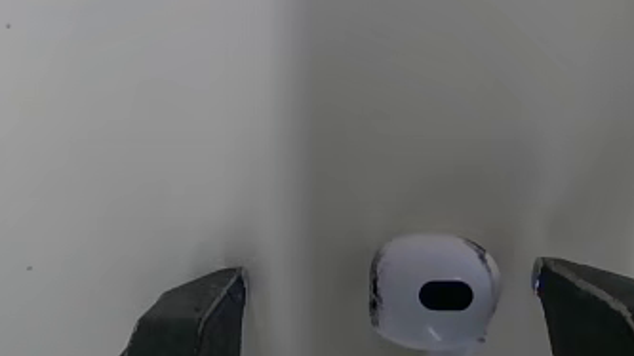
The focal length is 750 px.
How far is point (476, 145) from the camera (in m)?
0.098
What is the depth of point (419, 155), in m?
0.099
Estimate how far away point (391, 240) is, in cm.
10.2
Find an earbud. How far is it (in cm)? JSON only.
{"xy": [435, 282], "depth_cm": 9.9}
